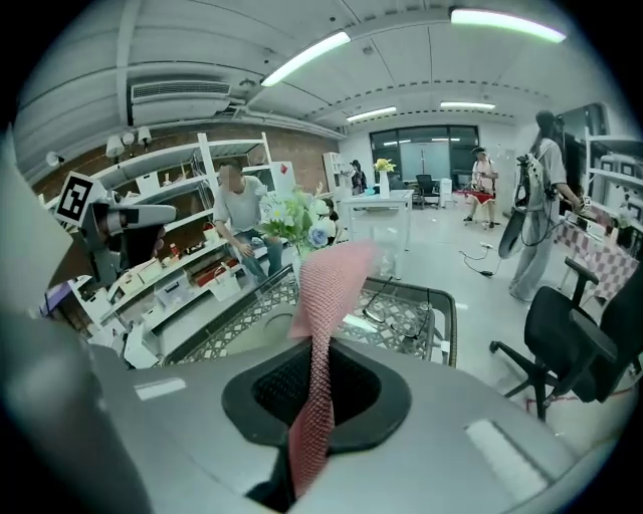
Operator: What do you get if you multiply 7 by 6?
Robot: 42
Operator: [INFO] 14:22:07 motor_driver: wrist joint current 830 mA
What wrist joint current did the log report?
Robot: 830 mA
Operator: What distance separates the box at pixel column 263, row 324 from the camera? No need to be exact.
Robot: 0.33 m.
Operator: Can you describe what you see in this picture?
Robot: A pink textured cloth hangs in front of my gripper near a glass-topped table with flowers, in a bright room with white shelves, an office chair and several people.
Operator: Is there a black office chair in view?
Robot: Yes, on the right.
